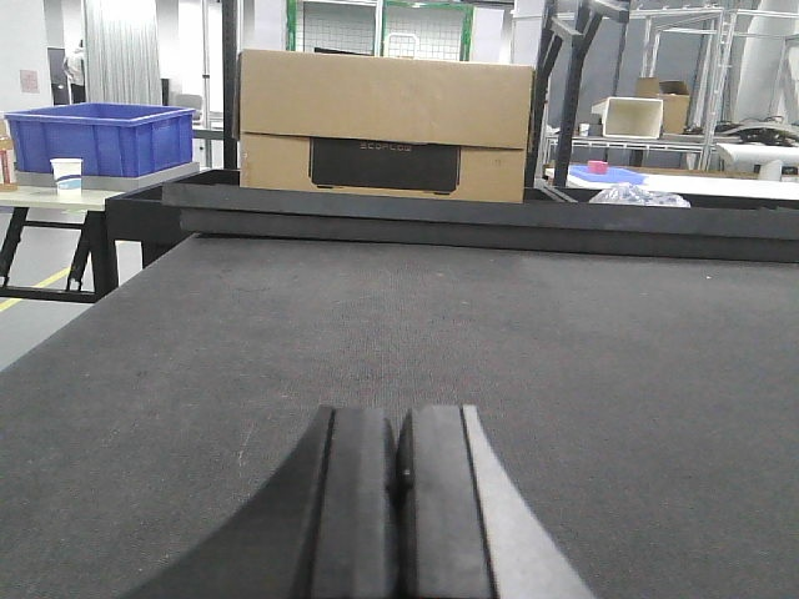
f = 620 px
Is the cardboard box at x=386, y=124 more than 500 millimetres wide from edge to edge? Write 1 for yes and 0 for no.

0

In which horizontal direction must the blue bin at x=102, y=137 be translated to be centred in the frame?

right

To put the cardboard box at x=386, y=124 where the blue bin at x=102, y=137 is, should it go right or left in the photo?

left

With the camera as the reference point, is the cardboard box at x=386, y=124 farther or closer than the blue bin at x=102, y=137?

closer

